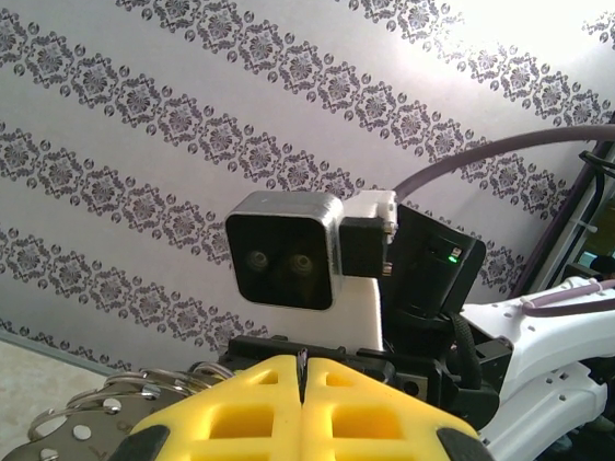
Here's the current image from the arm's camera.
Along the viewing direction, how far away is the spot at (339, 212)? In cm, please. 15.9 cm
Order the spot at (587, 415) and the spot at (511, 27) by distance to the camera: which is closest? The spot at (587, 415)
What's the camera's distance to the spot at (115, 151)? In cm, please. 58.0 cm
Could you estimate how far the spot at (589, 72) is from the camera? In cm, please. 64.6 cm
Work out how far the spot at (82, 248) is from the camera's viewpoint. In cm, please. 60.3 cm
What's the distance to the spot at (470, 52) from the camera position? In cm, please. 61.4 cm
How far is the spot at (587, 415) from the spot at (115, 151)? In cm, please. 61.3 cm
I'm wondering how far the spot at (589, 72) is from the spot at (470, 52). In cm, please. 19.5 cm
